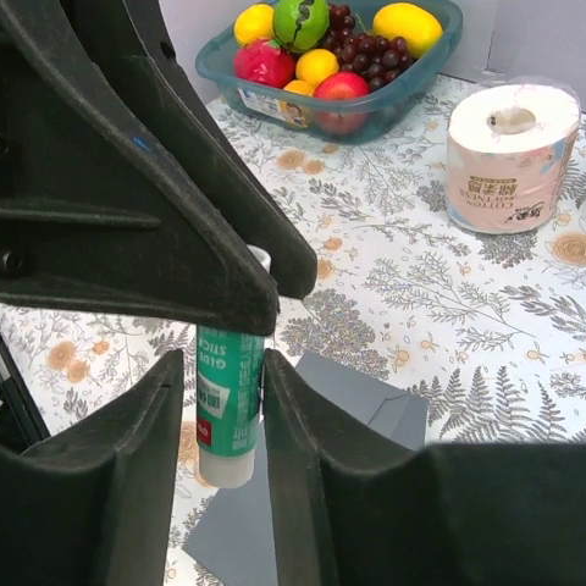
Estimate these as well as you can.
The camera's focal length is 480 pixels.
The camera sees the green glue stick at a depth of 12.7 cm.
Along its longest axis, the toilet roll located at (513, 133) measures 14.3 cm.
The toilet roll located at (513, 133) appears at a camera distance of 42.8 cm.
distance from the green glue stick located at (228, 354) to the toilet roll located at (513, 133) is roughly 42.8 cm
